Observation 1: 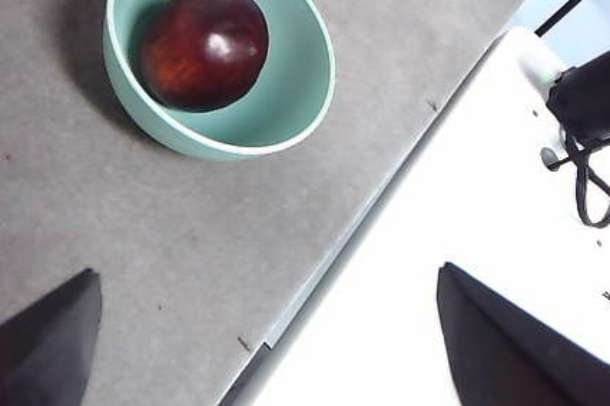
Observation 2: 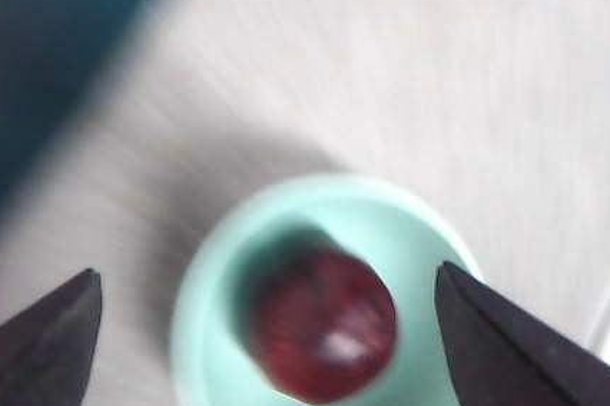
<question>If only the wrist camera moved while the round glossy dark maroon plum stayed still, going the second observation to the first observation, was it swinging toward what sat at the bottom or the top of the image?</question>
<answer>the bottom</answer>
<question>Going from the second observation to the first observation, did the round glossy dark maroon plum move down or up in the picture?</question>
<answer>up</answer>
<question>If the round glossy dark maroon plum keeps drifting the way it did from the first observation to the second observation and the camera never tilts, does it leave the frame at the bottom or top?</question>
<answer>bottom</answer>
